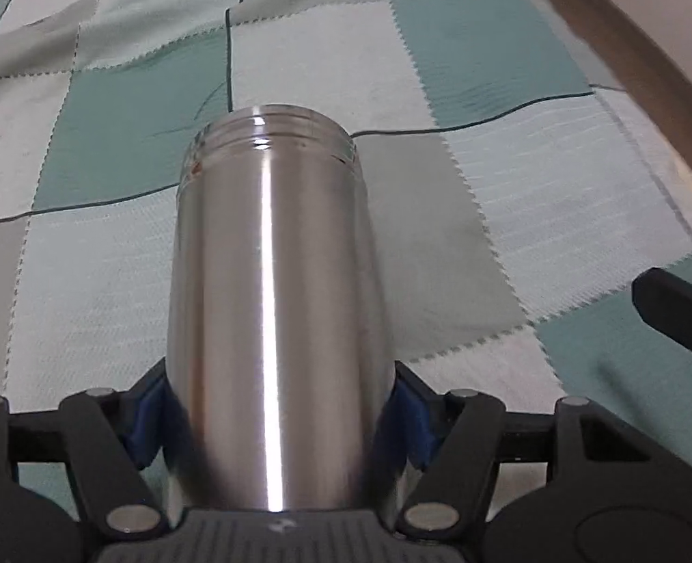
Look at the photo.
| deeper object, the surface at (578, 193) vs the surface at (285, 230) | the surface at (578, 193) |
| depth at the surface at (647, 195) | 21.1 centimeters |
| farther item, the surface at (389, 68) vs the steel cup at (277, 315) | the surface at (389, 68) |
